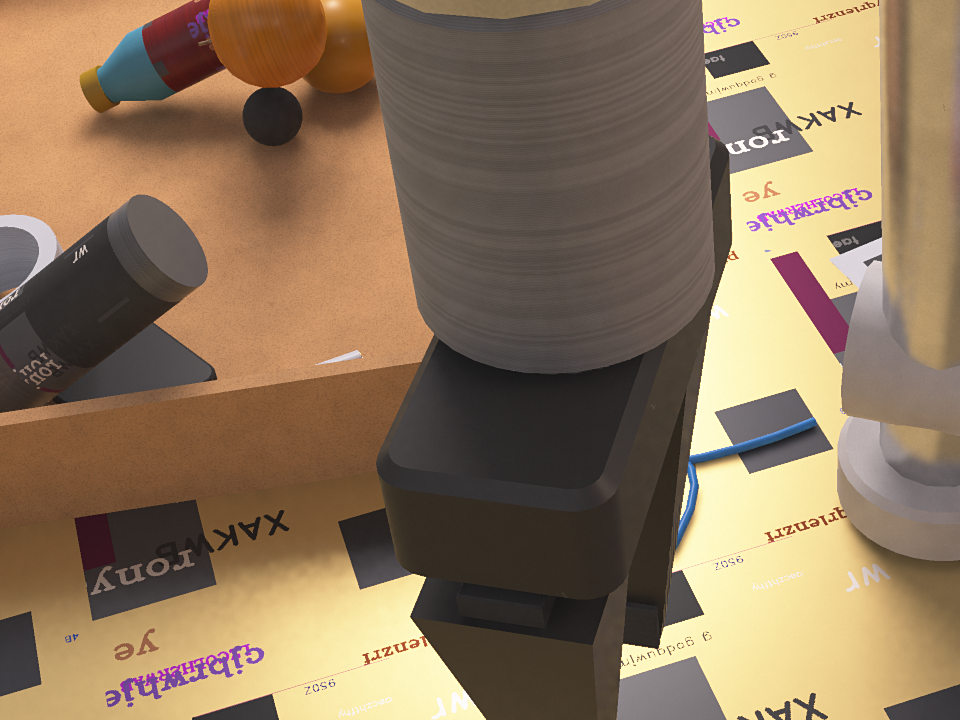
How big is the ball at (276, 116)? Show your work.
Real size: about 3.9 cm
Edges: (243, 118), (302, 115)
Size in pixels = sqrt((302 - 243)^2 + (118 - 115)^2) = 59 px
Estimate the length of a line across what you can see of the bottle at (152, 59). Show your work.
Real size: about 5.0 cm
Edges: (137, 28), (170, 95)
Size in pixels = sqrt((170 - 137)^2 + (95 - 28)^2) = 75 px
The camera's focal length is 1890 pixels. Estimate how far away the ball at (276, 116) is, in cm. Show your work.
Depth = focal length * real size / size in pixels = 1890 * 3.9 / 59 = 124.9 cm
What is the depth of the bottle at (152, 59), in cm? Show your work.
Depth = focal length * real size / size in pixels = 1890 * 5.0 / 75 = 126.0 cm
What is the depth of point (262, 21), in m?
1.169
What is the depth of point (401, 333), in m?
1.109
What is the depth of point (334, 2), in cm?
126.0
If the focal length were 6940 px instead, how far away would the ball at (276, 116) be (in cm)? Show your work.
Depth = focal length * real size / size in pixels = 6940 * 3.9 / 59 = 458.7 cm
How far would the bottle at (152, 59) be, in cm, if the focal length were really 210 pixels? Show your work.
Depth = focal length * real size / size in pixels = 210 * 5.0 / 75 = 14.0 cm
